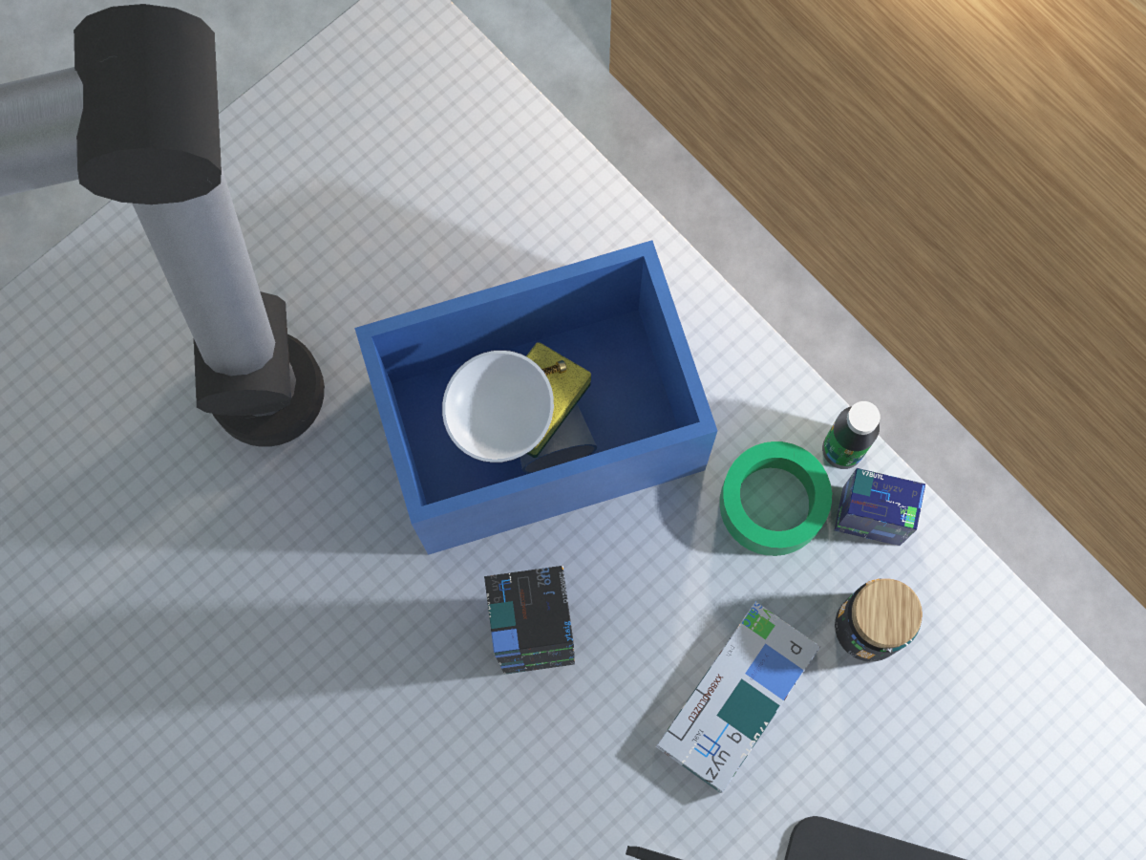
* **the box at pixel column 530, row 619 distance from lens (meters):** 1.5
* **the jar at pixel column 879, row 619 distance to camera (meters):** 1.6
* **excess range of pixel column 47, row 679 relative to pixel column 149, row 217 (meters):** 0.5
* **the bottle at pixel column 852, row 435 depth (from camera) (meters):** 1.6
* **range to pixel column 697, row 227 (meters):** 2.6
* **pixel column 683, row 73 depth (meters):** 2.4
